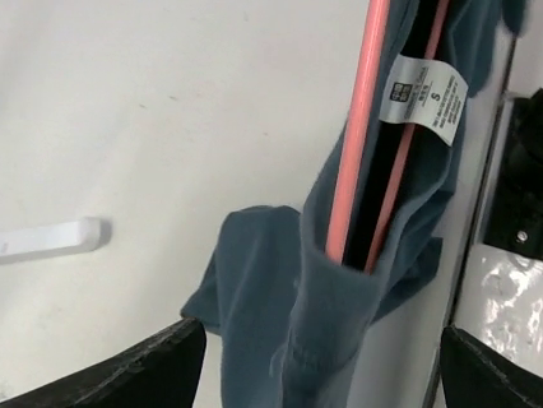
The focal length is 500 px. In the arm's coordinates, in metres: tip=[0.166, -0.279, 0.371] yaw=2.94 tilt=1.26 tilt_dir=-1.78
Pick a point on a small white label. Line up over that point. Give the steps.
Small white label: at (425, 91)
Going straight down, the gripper lands at: (318, 335)
Gap right in the picture ≈ 0.034 m
Gap up in the picture ≈ 0.083 m
Picture right, in the arm's axes = (cos(yaw), sin(yaw)) = (cos(2.94), sin(2.94)) = (-0.980, 0.200)
Picture up, in the arm's axes = (-sin(yaw), cos(yaw)) = (-0.200, -0.980)
Move = gap right × picture right + gap up × picture up = 0.034 × (-0.980, 0.200) + 0.083 × (-0.200, -0.980) = (-0.050, -0.075) m
Goal = tip + move = (0.166, -0.279) + (-0.050, -0.075) = (0.116, -0.354) m
Length of the move = √((-0.050)² + (-0.075)²) = 0.090 m
Lined up to begin with (within 0.02 m)? 0.090 ≥ 0.02, so no
